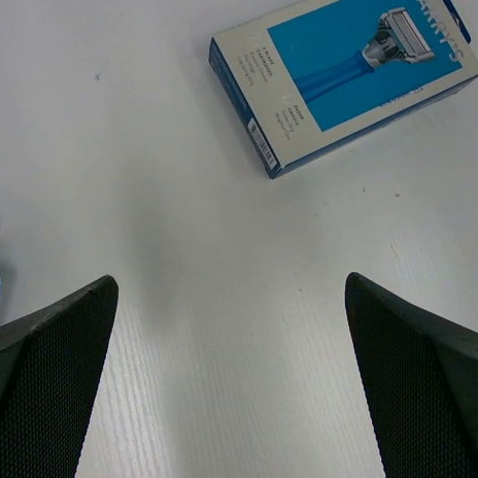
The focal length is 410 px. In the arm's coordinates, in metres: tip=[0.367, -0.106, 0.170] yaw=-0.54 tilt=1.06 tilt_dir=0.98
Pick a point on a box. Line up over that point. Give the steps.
Box: pixel (320, 71)
Where the gripper would land: (207, 294)
Gap right in the image ≈ 0.082 m
Gap up in the image ≈ 0.165 m
Image right, in the arm's axes = (cos(yaw), sin(yaw)) = (cos(-0.54), sin(-0.54)) = (0.858, -0.514)
Image up, in the arm's axes = (-sin(yaw), cos(yaw)) = (0.514, 0.858)
Move = gap right × image right + gap up × image up = 0.082 × (0.858, -0.514) + 0.165 × (0.514, 0.858) = (0.155, 0.099) m
Target = tip + move = (0.367, -0.106) + (0.155, 0.099) = (0.522, -0.007) m
Length of the move = √(0.155² + 0.099²) = 0.184 m
Lined up already (within 0.02 m)? 0.184 ≥ 0.02, so no
